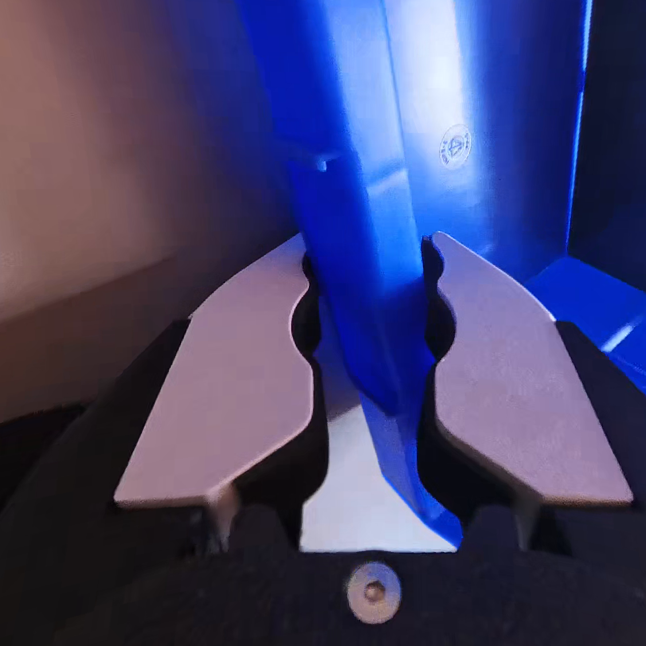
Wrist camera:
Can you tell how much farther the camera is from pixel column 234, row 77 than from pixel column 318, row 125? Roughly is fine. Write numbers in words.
Three centimetres

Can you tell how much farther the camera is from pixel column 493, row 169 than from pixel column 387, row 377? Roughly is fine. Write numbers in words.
Five centimetres

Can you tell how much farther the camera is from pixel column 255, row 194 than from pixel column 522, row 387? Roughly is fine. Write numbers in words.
Five centimetres

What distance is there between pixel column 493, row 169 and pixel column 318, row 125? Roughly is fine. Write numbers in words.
Twelve centimetres

